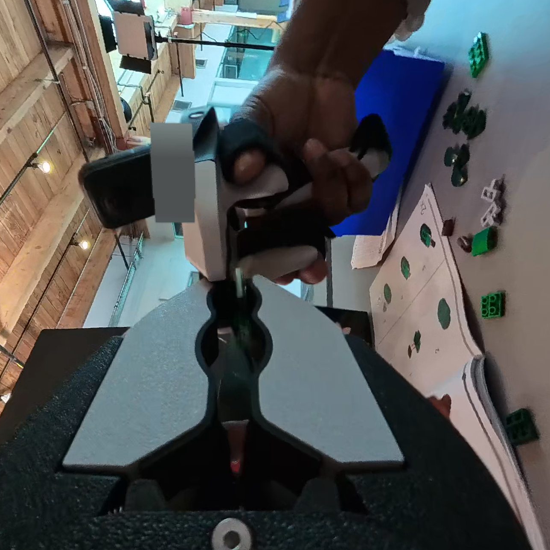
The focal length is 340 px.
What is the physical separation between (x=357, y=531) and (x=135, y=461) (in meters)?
0.039

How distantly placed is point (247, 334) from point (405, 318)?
30.1 centimetres

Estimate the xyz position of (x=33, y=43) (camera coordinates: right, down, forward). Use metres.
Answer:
(-2.590, -2.417, 3.559)

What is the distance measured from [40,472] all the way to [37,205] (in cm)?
471.4

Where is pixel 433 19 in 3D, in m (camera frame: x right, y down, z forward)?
(0.170, -0.280, 0.440)

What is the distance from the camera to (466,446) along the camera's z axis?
69 millimetres

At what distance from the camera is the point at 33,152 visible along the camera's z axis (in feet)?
11.959

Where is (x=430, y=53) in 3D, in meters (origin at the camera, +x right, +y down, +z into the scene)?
(0.166, -0.241, 0.433)

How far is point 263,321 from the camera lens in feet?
0.327

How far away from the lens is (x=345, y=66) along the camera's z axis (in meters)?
0.227

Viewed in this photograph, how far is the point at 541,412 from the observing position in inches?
7.91

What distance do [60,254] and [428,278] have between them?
5005 mm

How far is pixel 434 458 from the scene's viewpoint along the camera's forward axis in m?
0.066

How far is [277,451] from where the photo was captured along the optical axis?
67 millimetres

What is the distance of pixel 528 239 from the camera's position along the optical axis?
0.237m

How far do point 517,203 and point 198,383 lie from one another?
0.839ft

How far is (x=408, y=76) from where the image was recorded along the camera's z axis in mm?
372

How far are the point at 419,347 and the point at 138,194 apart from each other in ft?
0.913
